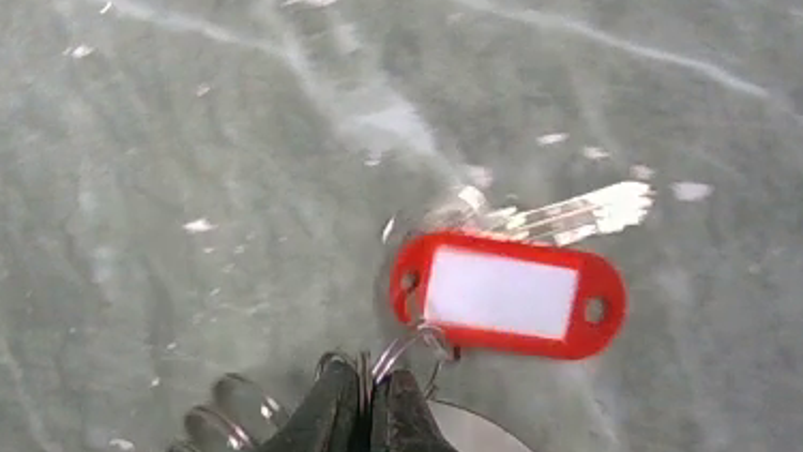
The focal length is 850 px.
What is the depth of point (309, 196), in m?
0.163
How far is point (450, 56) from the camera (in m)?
0.161
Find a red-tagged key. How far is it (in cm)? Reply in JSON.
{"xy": [502, 296], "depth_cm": 16.5}
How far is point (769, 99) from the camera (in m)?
0.168
